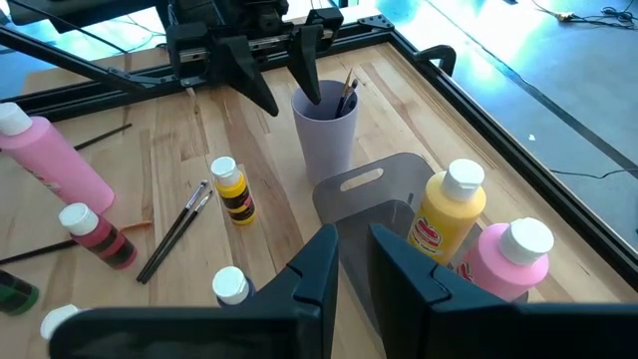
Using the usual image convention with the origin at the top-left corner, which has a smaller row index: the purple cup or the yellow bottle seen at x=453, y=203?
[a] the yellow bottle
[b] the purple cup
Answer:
b
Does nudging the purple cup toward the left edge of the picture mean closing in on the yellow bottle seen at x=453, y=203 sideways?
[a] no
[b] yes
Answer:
a
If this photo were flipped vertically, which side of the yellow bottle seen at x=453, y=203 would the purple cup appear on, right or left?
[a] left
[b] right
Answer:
a
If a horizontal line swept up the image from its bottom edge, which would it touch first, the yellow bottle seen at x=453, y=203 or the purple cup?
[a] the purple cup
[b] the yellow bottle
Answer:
b
